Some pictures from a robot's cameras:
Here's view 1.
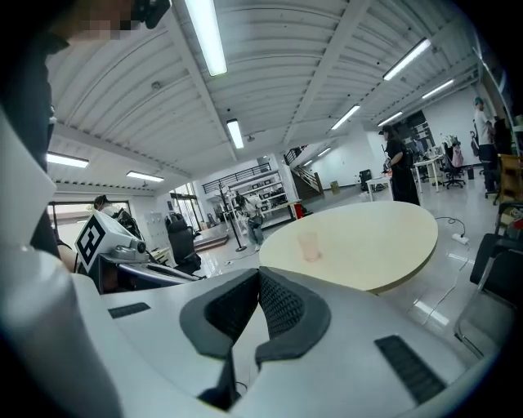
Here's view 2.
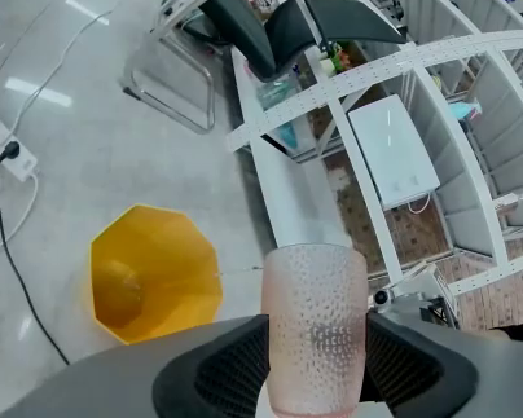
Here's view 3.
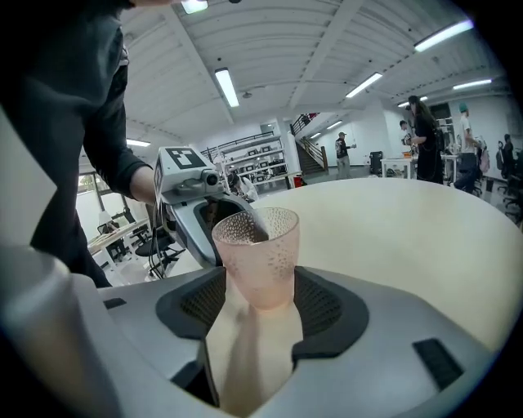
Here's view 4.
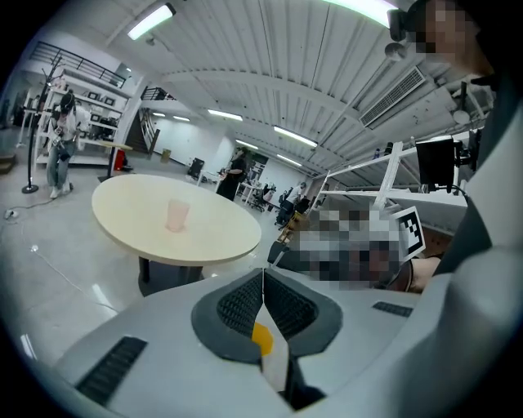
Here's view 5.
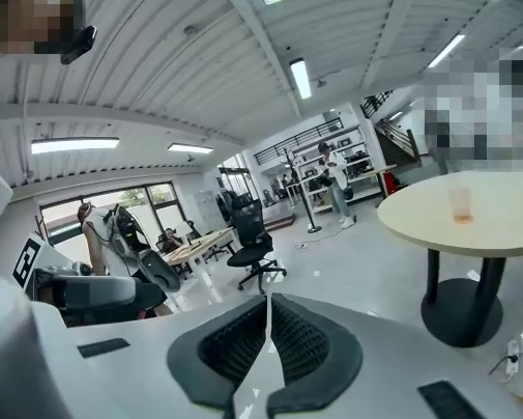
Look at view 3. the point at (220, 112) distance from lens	10 feet.
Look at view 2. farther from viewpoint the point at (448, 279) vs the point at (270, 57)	The point at (448, 279).
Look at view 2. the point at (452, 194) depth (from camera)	2 feet.
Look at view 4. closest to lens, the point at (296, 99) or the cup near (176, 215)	The cup near (176, 215).
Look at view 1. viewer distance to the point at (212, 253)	11 feet.
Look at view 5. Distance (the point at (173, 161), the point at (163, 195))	4 feet.
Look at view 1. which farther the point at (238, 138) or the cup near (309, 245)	The point at (238, 138).
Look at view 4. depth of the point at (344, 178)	8 feet.
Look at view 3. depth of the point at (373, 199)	1 foot.
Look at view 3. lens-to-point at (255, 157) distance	12 feet.
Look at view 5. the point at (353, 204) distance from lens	12 feet.
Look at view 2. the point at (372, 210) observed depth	2 feet.
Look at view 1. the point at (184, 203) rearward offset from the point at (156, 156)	9 feet.
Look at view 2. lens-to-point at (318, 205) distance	5 feet.
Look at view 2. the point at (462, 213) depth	2 feet.
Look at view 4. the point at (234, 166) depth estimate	8 feet.
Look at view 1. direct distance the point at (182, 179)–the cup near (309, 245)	17 feet.
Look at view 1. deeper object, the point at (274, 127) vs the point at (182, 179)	The point at (182, 179).
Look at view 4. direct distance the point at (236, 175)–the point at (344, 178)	7 feet.
